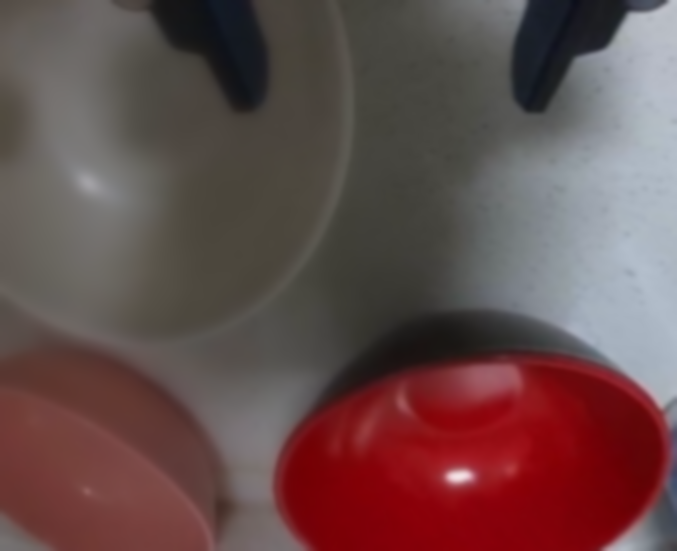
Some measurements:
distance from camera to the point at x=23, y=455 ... 9.1 inches
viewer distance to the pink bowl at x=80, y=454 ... 9.5 inches
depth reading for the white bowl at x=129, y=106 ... 6.5 inches
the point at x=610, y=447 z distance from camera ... 6.4 inches
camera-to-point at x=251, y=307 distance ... 5.2 inches
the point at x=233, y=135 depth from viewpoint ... 6.4 inches
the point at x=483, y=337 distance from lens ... 5.2 inches
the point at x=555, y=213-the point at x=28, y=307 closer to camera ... the point at x=28, y=307
